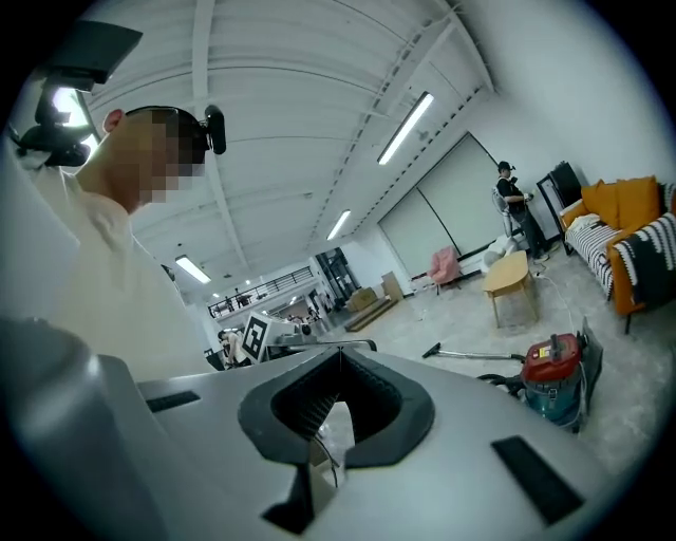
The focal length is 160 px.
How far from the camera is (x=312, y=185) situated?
8.145ft

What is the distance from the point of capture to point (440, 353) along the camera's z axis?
4.745ft

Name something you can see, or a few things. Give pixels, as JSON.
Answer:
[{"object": "vacuum", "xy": [551, 365]}]

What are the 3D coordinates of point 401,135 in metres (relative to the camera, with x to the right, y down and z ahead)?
(0.849, -1.798, 1.679)

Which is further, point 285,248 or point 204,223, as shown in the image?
point 285,248

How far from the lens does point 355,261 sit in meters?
6.525

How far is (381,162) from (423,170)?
71.17 inches

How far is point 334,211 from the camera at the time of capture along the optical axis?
3510 mm

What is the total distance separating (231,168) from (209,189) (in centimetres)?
37.7

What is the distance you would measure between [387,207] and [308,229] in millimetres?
2371

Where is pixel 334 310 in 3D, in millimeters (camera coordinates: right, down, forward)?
(-160, 1544, 6002)

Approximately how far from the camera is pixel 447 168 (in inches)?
110.04

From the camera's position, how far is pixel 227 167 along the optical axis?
138.9 cm

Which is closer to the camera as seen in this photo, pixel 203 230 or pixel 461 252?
pixel 203 230

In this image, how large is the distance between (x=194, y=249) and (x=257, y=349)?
308.7cm

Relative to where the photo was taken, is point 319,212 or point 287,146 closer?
point 287,146

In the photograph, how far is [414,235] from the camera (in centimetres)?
416.9

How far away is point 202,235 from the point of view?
201.4cm
